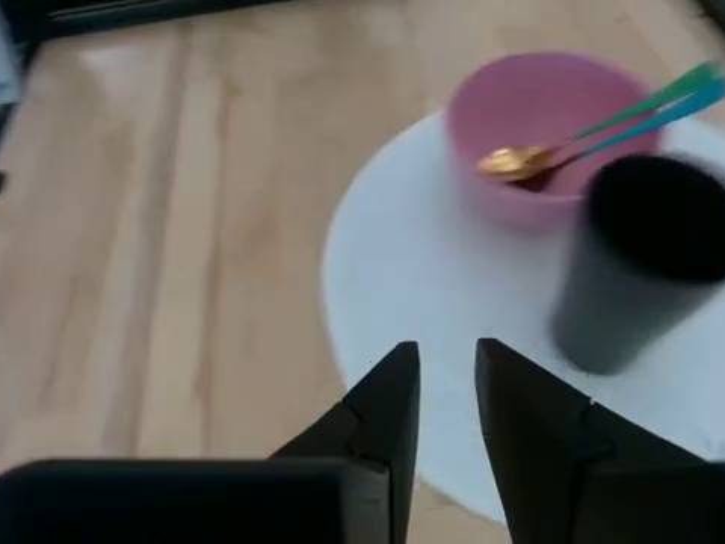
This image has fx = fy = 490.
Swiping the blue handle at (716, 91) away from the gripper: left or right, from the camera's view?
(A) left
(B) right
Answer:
B
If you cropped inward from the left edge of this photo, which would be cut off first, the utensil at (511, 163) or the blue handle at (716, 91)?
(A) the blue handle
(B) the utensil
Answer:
B
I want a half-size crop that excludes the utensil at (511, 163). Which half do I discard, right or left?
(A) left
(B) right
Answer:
B
